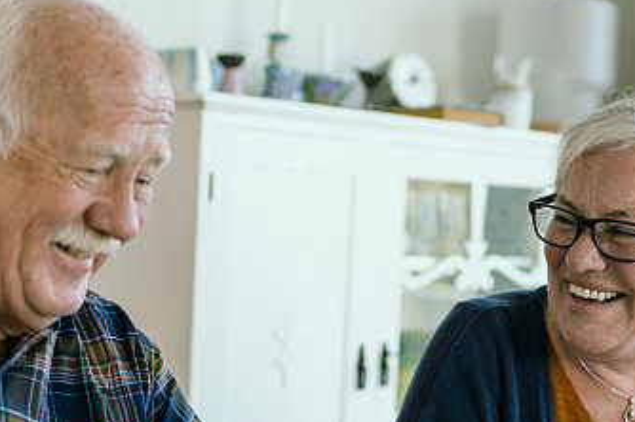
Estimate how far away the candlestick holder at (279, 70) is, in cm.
309.0
